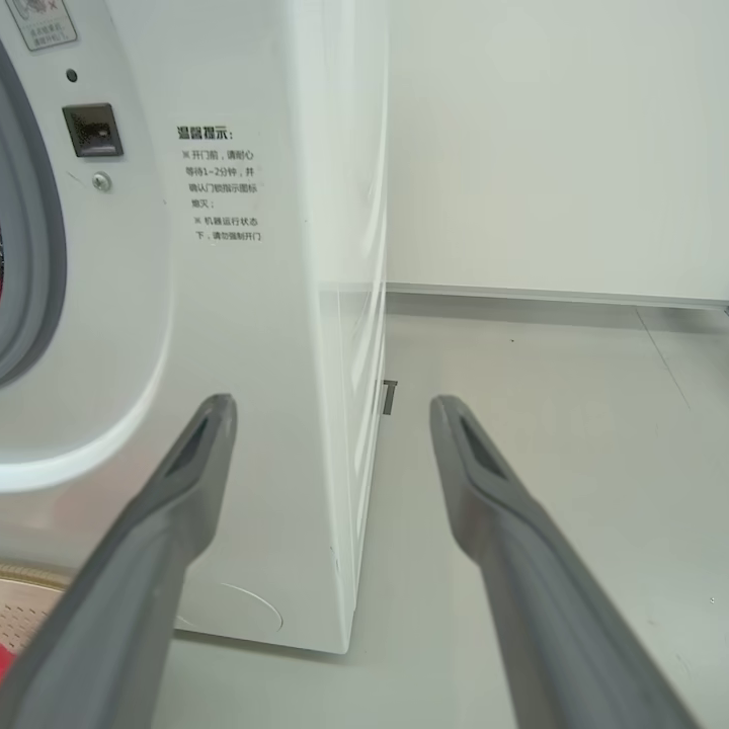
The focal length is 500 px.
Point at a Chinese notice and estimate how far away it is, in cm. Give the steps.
Position in the image: (220, 178)
Opposite edges: (216, 125), (223, 241)
Span in the image = √((223 - 216)² + (241 - 125)²) = 116 px
Physical span ≈ 4.3 cm
Depth = focal length × physical span / span in the image = 500 × 4.3 / 116 = 18.5 cm
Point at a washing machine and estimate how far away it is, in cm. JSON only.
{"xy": [122, 148], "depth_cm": 20.2}
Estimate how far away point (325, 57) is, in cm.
18.8
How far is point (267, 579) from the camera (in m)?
0.362
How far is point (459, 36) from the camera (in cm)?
61.5
